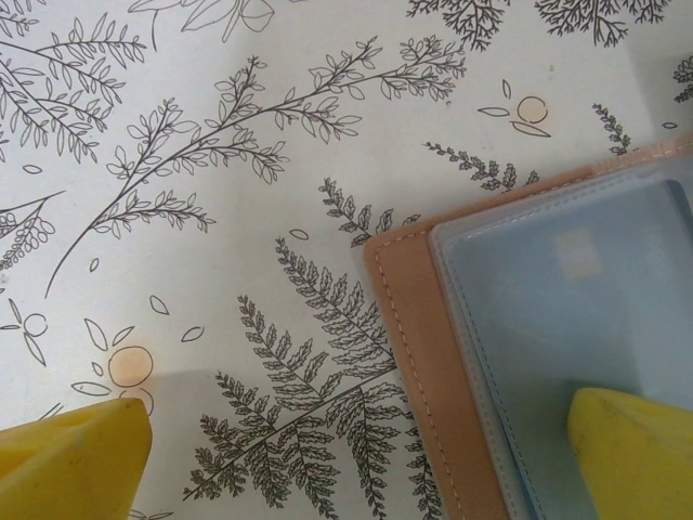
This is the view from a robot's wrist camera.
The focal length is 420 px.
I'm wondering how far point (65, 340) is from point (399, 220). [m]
They're about 0.097m apart.

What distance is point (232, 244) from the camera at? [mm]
113mm.

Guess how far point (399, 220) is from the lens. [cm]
Looks like 10.9cm.

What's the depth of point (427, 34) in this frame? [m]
Around 0.112m.

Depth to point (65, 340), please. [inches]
About 4.5in.

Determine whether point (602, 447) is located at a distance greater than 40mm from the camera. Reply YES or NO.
YES

